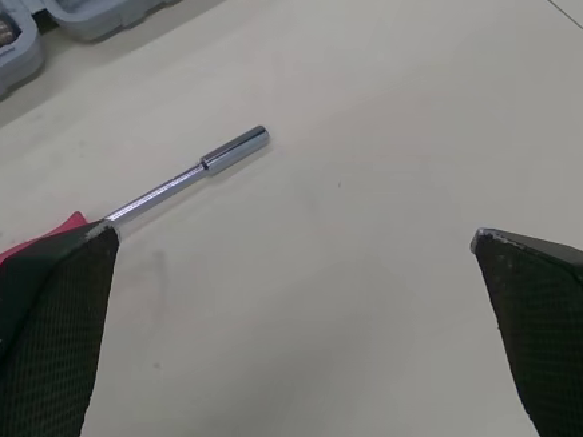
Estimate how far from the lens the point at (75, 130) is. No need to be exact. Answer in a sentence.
I'd estimate 9 in.

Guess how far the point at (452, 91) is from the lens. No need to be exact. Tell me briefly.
Estimated at 10 in.

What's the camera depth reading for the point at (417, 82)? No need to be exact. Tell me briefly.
About 10 in from the camera.

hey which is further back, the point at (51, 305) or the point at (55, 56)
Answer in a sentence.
The point at (55, 56) is the farther one.

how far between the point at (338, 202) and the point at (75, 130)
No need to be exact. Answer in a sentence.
It comes to 5 in.

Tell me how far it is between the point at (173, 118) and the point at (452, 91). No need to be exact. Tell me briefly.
Close to 5 in.

